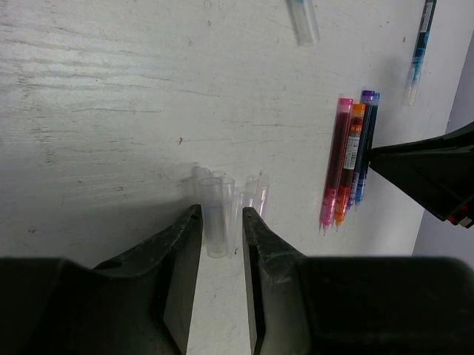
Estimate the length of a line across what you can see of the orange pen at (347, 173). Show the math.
Actual size ≈ 11.6 cm
Opposite edges: (338, 226), (359, 104)
Size in pixels = √((359 − 338)² + (226 − 104)²) = 124 px
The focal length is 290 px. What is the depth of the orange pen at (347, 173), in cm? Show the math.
Distance from the camera = focal length × actual size / size in pixels = 290 × 11.6 / 124 = 27.1 cm
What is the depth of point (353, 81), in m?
0.243
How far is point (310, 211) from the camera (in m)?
0.247
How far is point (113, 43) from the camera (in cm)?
10.2
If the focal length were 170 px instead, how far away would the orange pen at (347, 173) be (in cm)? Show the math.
Distance from the camera = focal length × actual size / size in pixels = 170 × 11.6 / 124 = 15.9 cm
